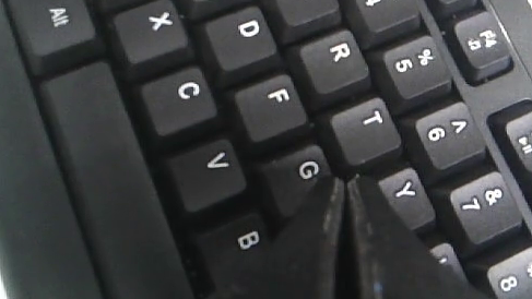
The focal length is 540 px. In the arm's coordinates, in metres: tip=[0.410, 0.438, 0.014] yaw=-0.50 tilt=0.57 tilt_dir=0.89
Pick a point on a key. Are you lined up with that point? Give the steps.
Key: pixel (52, 22)
Going straight down, the gripper lands at: (343, 244)
Gap right in the image ~ -0.069 m
Gap up in the image ~ 0.050 m
Image right, in the arm's axes = (cos(yaw), sin(yaw)) = (cos(-0.50), sin(-0.50)) = (0.878, -0.479)
Image up, in the arm's axes = (-sin(yaw), cos(yaw)) = (0.479, 0.878)
Move = gap right * image right + gap up * image up = -0.069 * (0.878, -0.479) + 0.050 * (0.479, 0.878) = (-0.037, 0.077) m
Target = tip + move = (0.410, 0.438) + (-0.037, 0.077) = (0.373, 0.515) m
Distance to move = sqrt((-0.037)**2 + 0.077**2) = 0.085 m
Lined up (within 0.02 m)? 0.085 >= 0.02, so no
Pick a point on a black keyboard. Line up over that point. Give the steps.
Black keyboard: pixel (225, 31)
Going straight down, the gripper lands at: (343, 244)
Gap right in the image ~ -0.030 m
Gap up in the image ~ 0.050 m
Image right, in the arm's axes = (cos(yaw), sin(yaw)) = (cos(-0.50), sin(-0.50)) = (0.878, -0.479)
Image up, in the arm's axes = (-sin(yaw), cos(yaw)) = (0.479, 0.878)
Move = gap right * image right + gap up * image up = -0.030 * (0.878, -0.479) + 0.050 * (0.479, 0.878) = (-0.002, 0.058) m
Target = tip + move = (0.410, 0.438) + (-0.002, 0.058) = (0.408, 0.496) m
Distance to move = sqrt((-0.002)**2 + 0.058**2) = 0.058 m
Lined up to begin with (within 0.02 m)? 0.058 >= 0.02, so no
